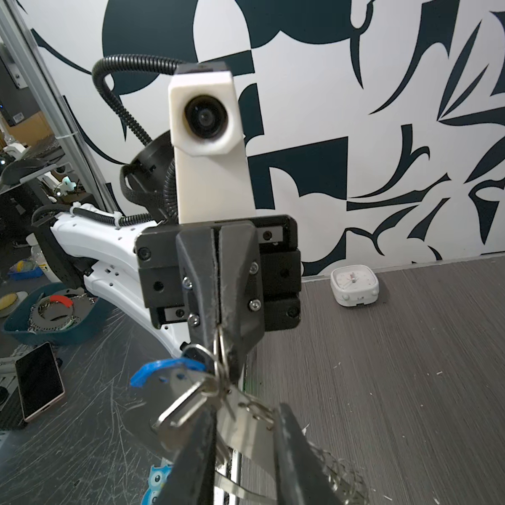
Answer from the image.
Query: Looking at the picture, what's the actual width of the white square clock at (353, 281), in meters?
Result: 0.095 meters
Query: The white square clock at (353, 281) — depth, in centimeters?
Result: 60.9 centimeters
